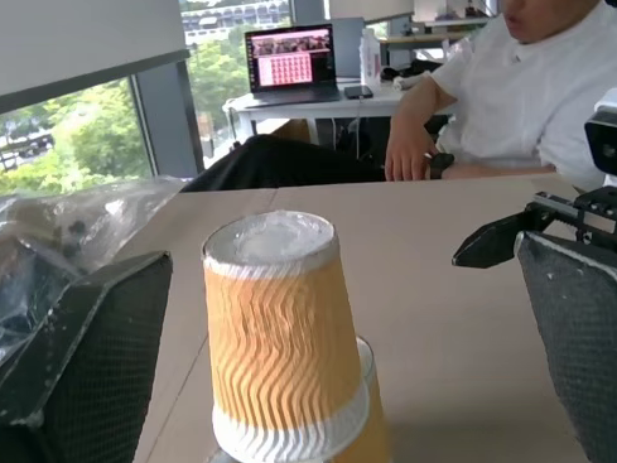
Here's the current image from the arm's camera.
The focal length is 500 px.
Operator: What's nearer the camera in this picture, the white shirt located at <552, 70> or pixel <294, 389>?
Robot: pixel <294, 389>
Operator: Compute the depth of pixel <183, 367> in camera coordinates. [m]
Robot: 0.385 m
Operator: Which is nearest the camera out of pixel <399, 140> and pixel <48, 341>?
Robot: pixel <48, 341>
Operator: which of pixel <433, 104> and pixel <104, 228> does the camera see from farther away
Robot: pixel <433, 104>
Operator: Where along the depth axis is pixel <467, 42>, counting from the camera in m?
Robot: 1.116 m
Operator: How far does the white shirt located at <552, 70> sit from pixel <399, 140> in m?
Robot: 0.310 m
